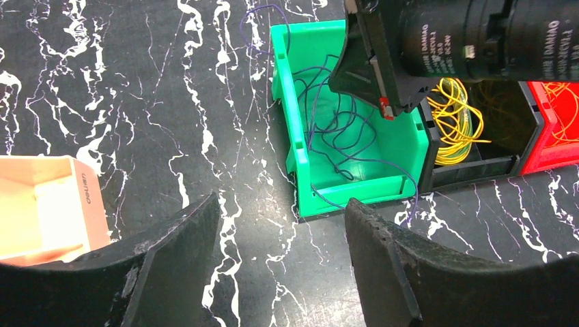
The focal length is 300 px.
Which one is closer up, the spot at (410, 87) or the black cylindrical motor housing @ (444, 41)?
Should be the black cylindrical motor housing @ (444, 41).

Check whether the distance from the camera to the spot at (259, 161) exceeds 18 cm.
yes

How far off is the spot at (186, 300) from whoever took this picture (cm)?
I'd say 10.4 cm.

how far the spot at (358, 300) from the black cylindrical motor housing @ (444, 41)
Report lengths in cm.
Approximately 24.6 cm.

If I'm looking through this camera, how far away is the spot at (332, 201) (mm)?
Somewhere near 280 mm.

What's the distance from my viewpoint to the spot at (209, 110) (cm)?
Close to 34.0 cm.

